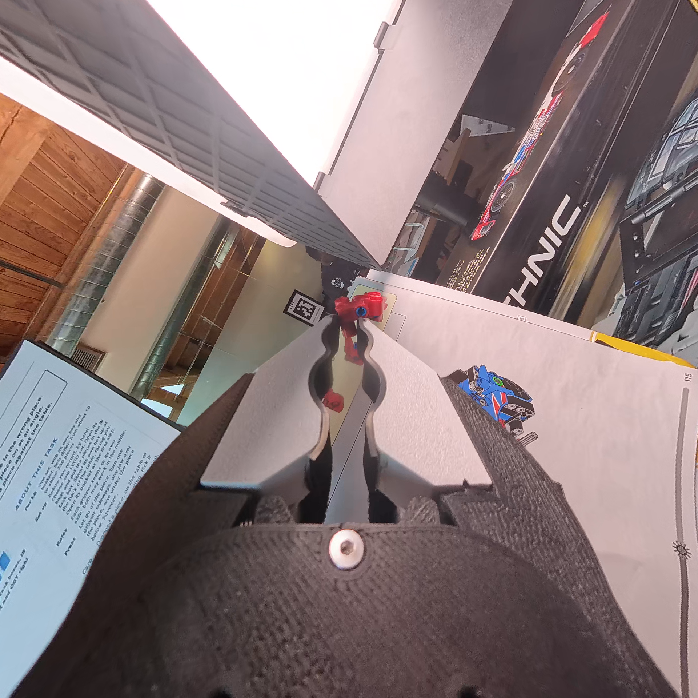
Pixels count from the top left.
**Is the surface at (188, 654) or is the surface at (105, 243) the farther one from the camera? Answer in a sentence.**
Between the surface at (188, 654) and the surface at (105, 243), the object deeper in the scene is the surface at (105, 243).

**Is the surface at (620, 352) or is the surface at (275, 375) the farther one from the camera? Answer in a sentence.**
Between the surface at (620, 352) and the surface at (275, 375), the object deeper in the scene is the surface at (620, 352).

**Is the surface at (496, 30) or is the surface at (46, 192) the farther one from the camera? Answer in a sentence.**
Between the surface at (496, 30) and the surface at (46, 192), the object deeper in the scene is the surface at (46, 192).

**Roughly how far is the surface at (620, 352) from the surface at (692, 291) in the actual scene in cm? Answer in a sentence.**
The actual distance between the surface at (620, 352) and the surface at (692, 291) is close to 8.7 cm.

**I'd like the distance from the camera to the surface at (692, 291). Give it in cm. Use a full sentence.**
The distance between the camera and the surface at (692, 291) comes out to 18.8 cm.

